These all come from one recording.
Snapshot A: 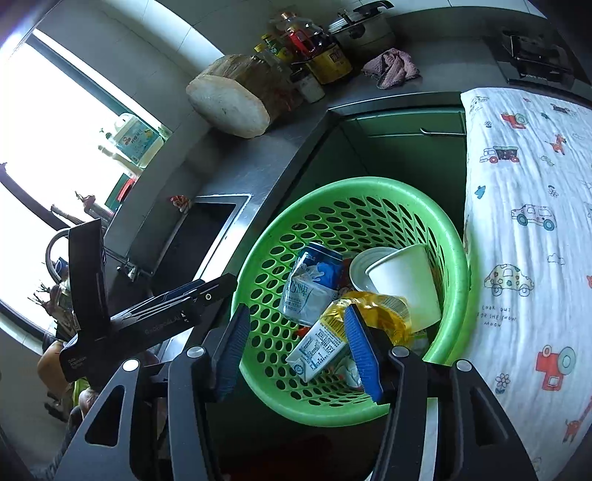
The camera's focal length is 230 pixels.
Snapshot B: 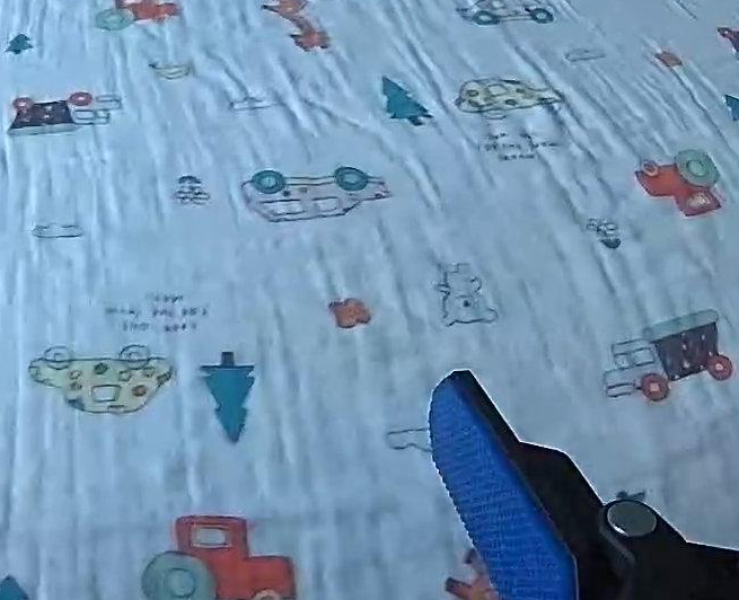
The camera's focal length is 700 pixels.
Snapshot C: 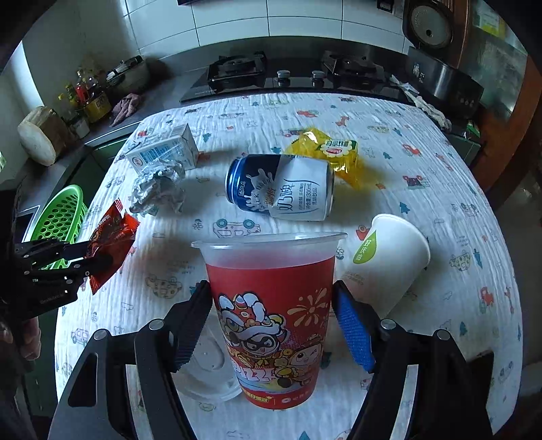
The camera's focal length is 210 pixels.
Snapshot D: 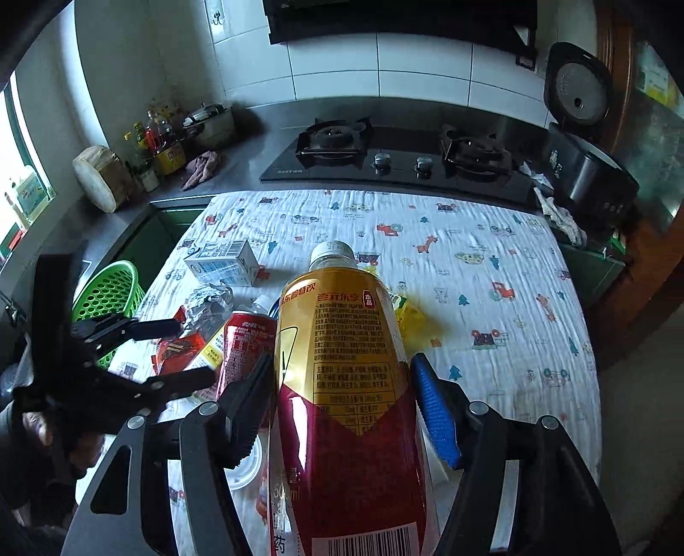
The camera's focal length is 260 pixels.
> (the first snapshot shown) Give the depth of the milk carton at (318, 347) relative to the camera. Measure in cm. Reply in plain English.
The distance between the camera and the milk carton at (318, 347) comes out to 23.2 cm.
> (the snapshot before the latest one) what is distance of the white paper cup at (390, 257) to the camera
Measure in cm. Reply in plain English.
The distance from the camera to the white paper cup at (390, 257) is 14.4 cm.
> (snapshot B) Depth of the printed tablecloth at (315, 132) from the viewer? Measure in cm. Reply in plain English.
Looking through the camera, the printed tablecloth at (315, 132) is about 28.6 cm away.
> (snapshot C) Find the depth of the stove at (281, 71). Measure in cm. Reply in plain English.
Relative to the camera, the stove at (281, 71) sits at a depth of 49.2 cm.
